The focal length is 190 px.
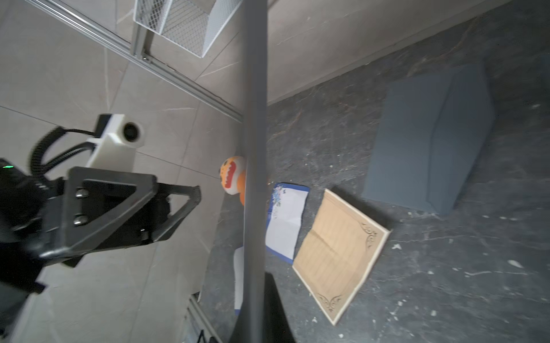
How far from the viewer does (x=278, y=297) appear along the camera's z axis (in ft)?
0.251

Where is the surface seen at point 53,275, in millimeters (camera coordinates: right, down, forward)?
(-589, 272, 536)

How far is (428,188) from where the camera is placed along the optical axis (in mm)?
286

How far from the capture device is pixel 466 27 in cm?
30.4

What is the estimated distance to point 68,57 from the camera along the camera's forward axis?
0.538 m

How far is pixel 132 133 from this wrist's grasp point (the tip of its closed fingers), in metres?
0.230

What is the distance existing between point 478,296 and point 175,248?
0.784 m

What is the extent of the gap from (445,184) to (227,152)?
71.9 cm

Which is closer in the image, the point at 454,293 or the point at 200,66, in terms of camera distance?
the point at 454,293

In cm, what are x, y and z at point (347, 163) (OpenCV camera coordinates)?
(17.0, -1.6, 39.9)

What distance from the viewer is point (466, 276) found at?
236 millimetres

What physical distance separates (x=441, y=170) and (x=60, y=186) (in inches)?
17.72

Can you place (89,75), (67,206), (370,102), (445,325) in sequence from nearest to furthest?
1. (67,206)
2. (445,325)
3. (370,102)
4. (89,75)

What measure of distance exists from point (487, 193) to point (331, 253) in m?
0.236

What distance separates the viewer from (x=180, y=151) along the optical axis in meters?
0.732

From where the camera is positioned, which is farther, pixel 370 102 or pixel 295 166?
pixel 295 166

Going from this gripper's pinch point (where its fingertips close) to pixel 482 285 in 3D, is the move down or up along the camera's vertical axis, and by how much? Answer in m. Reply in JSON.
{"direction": "down", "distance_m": 0.073}

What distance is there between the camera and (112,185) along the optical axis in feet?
0.547

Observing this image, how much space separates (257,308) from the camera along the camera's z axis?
0.069m

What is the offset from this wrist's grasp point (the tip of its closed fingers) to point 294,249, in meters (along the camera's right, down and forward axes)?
(0.067, 0.116, 0.347)

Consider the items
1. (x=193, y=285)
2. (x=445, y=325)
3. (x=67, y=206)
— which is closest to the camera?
(x=67, y=206)

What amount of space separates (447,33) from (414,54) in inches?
1.85

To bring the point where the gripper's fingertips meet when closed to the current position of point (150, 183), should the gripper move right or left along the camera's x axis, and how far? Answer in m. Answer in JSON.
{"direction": "left", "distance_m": 0.098}

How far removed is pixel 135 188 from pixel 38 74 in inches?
25.23

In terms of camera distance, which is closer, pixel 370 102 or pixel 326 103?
pixel 370 102

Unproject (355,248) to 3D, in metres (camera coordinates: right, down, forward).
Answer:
(0.160, 0.125, 0.337)

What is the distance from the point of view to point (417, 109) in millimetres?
325
